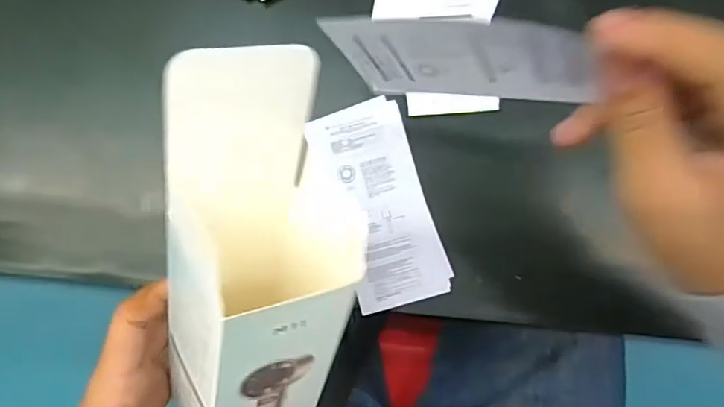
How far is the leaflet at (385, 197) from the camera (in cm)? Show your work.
Endpoints: (350, 106), (413, 303)
True span ≈ 12.7 cm
Apparent span = √((413 − 350)² + (303 − 106)²) = 207 px
Focal length ≈ 550 px
Distance = focal length × true span / apparent span = 550 × 12.7 / 207 = 33.7 cm
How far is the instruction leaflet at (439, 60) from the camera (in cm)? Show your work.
Endpoints: (336, 47), (595, 60)
True span ≈ 10.2 cm
Apparent span = √((595 − 336)² + (60 − 47)²) = 259 px
Distance = focal length × true span / apparent span = 550 × 10.2 / 259 = 21.7 cm
